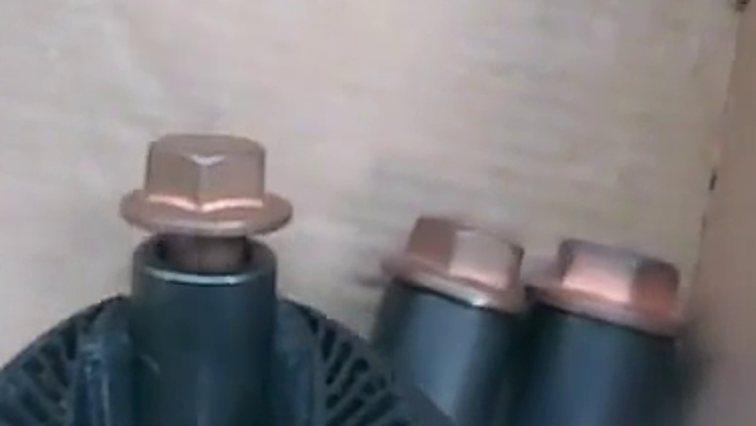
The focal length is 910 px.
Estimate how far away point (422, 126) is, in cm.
14.1
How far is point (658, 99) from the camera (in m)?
0.140
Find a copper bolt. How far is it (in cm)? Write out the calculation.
Pixel: (458, 259)
Endpoints: (407, 242), (521, 282)
Apparent size = sqrt((521 - 407)**2 + (282 - 242)**2) = 121 px
Actual size ~ 1.7 cm
Depth = focal length * actual size / apparent size = 910 * 1.7 / 121 = 12.8 cm
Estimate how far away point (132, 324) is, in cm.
11.4
